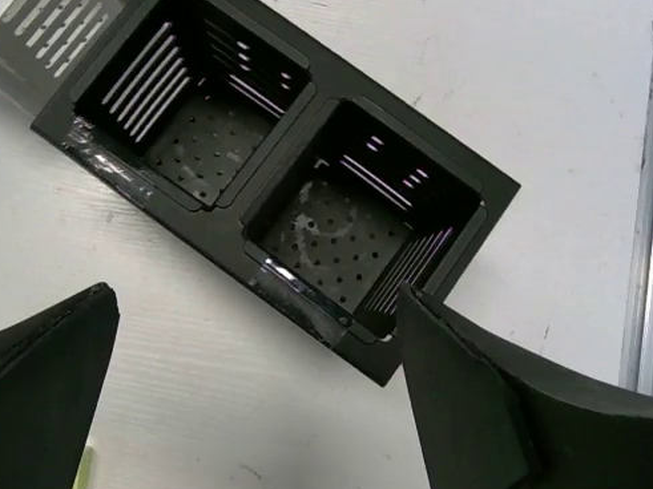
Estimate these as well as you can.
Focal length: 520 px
Prompt: how far do I still have to push forward to be even with the black container located at x=329, y=197
Give it in centimetres.
Response: Approx. 15.0 centimetres.

Prompt: Is the black container located at x=329, y=197 further left than the gripper is?
Response: Nope.

